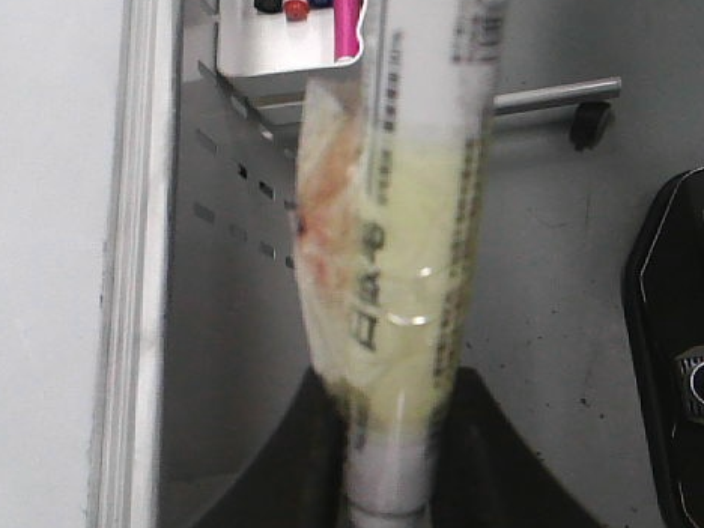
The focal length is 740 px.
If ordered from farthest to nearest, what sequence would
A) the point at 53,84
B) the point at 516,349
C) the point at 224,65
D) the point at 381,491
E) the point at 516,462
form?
the point at 516,349 → the point at 224,65 → the point at 53,84 → the point at 381,491 → the point at 516,462

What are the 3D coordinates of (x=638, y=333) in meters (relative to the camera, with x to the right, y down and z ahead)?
(0.363, 0.087, 0.932)

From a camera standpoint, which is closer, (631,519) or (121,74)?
(121,74)

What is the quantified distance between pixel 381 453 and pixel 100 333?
151 mm

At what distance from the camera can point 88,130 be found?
0.819 ft

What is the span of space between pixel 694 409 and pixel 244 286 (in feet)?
1.912

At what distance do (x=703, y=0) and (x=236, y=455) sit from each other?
3.488 ft

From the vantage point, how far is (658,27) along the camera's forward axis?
44.07 inches

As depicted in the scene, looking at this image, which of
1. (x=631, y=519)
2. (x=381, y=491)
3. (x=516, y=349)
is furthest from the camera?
(x=516, y=349)

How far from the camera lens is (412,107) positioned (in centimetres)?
9.1

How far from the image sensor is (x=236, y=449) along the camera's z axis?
0.398 metres

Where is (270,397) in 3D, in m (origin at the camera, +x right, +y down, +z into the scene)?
(-0.048, 0.079, 0.451)

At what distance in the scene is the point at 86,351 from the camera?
0.236 meters

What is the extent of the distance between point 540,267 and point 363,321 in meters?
1.017

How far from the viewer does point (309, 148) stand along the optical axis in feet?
0.358

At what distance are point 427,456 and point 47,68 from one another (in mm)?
198

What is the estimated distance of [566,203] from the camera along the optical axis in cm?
109.3

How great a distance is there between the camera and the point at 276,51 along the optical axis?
1.435ft

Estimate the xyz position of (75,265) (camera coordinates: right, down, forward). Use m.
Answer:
(-0.086, 0.000, 0.240)

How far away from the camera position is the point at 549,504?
78 millimetres

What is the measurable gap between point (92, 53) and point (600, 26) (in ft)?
3.480

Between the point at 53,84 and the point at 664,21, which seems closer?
the point at 53,84

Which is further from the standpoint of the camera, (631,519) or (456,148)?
(631,519)
